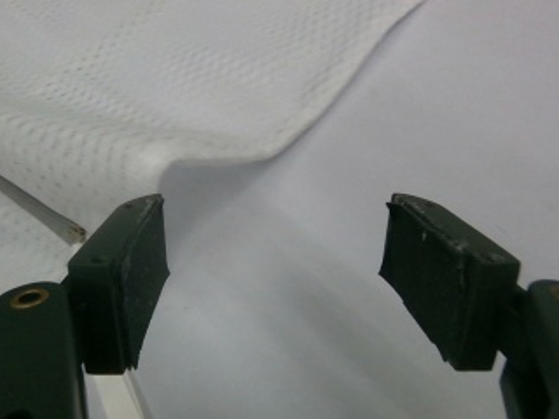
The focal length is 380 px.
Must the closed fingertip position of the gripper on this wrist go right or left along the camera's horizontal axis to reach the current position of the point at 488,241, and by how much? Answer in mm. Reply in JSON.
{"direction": "right", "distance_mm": 41}

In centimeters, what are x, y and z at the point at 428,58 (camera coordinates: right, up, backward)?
(8.1, 8.3, -21.2)

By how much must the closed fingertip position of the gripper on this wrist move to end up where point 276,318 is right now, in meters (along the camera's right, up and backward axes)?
(-0.003, -0.037, -0.037)

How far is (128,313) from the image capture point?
72 millimetres

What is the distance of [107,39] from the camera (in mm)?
232

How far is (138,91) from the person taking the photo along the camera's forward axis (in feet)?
0.680

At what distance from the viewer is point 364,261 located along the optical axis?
16.1 centimetres

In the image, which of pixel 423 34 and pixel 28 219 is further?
pixel 423 34

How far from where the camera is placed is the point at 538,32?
0.217m

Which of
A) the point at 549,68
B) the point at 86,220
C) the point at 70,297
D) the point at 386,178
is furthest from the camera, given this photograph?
the point at 549,68

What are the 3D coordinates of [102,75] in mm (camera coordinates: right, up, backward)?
(-104, 78, -215)

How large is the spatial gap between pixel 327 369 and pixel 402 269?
0.064 m

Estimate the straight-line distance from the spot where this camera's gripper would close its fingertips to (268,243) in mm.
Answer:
54

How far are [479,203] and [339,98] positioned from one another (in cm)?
8.3

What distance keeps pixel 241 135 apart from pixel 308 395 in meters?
0.120

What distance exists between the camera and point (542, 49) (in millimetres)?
210

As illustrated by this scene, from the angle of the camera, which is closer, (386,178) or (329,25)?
(386,178)

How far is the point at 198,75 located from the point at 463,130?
5.57 inches

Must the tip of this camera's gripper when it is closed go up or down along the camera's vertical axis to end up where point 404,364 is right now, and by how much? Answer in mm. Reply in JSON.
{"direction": "down", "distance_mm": 50}

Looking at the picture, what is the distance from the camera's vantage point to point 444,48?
8.50 inches

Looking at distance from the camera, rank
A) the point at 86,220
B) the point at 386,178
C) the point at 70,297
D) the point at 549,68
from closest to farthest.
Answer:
the point at 70,297, the point at 86,220, the point at 386,178, the point at 549,68

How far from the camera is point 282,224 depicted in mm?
170

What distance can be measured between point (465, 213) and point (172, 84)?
0.163 meters

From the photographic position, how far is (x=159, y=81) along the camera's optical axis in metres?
0.211

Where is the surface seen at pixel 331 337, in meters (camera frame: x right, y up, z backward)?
(0.019, -0.049, -0.146)

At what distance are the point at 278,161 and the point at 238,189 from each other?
2.3cm

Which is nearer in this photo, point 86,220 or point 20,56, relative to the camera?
point 86,220
